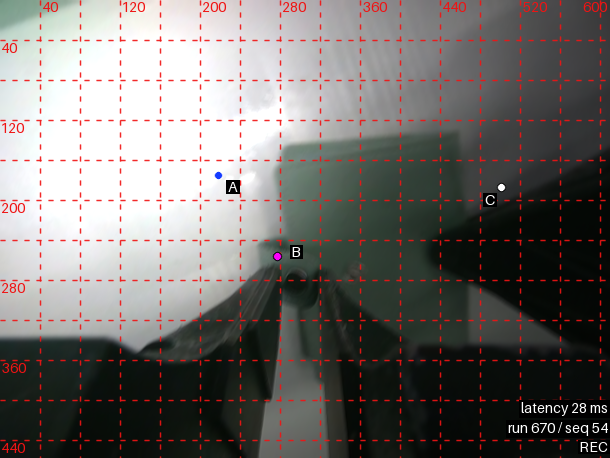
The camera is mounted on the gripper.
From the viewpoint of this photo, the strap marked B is 0.15 metres away.
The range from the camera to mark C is 0.17 metres.
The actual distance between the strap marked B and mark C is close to 0.11 metres.
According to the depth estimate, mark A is 0.17 metres from the camera.
